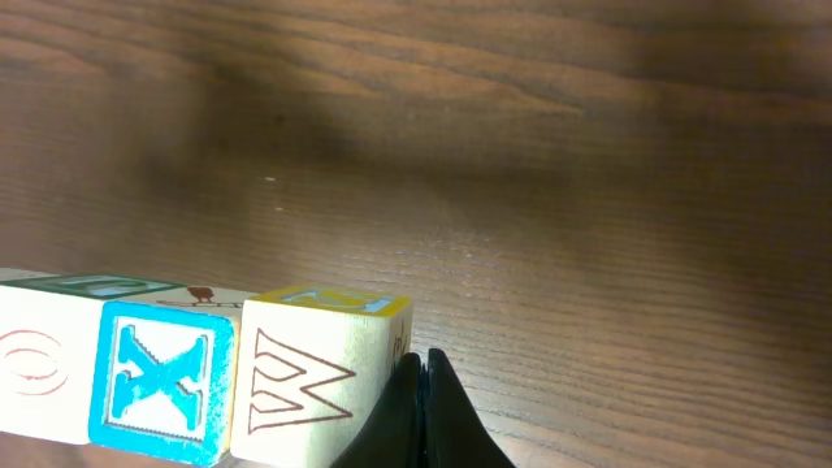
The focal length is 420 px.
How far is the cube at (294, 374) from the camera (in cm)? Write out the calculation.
True size ≈ 2.9 cm
Edge pixels: (238, 369), (383, 384)
Size in the image = sqrt((383 - 238)^2 + (384 - 369)^2) = 146 px
Distance from the camera = focal length * true size / size in the image = 420 * 2.9 / 146 = 8.3 cm
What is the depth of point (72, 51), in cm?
26.9
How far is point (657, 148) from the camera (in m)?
0.199
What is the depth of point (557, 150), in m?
0.208
